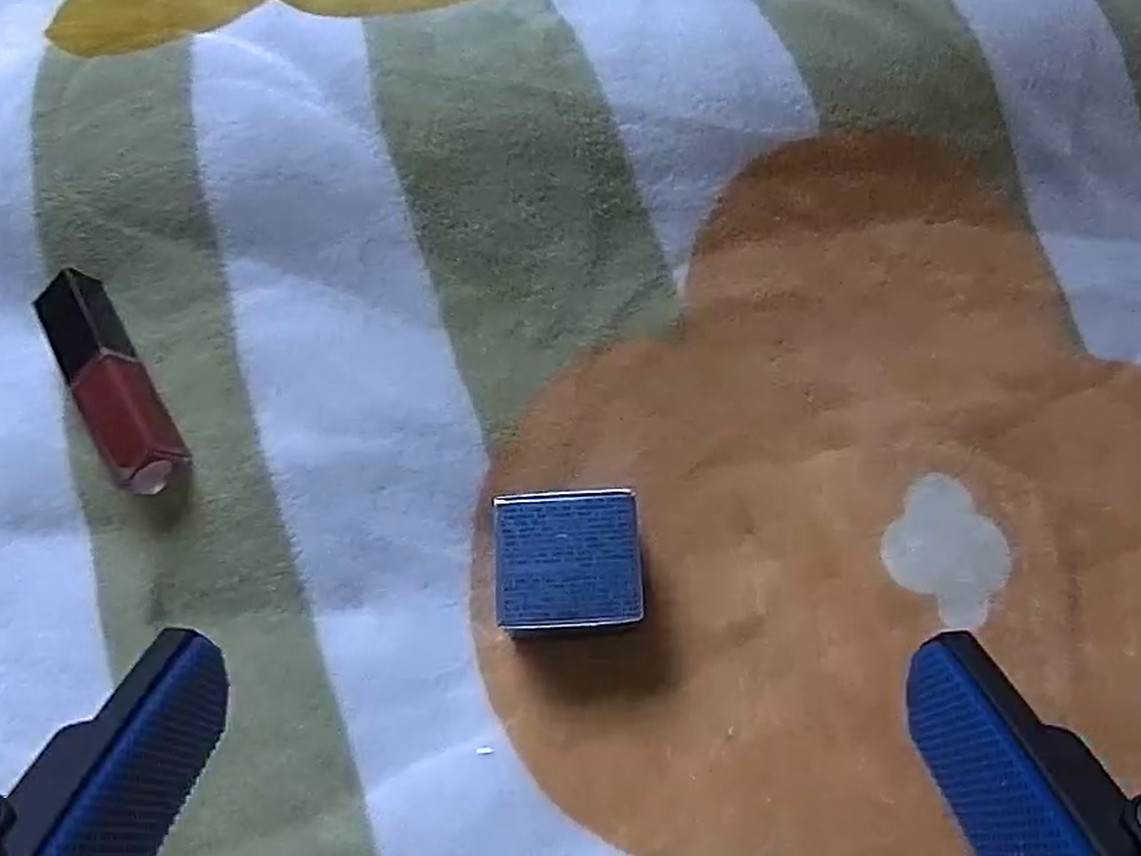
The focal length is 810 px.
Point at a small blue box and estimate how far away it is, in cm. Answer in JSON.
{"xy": [562, 547], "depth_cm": 20.7}
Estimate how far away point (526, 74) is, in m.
0.260
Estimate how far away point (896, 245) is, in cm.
25.5
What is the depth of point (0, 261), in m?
0.255
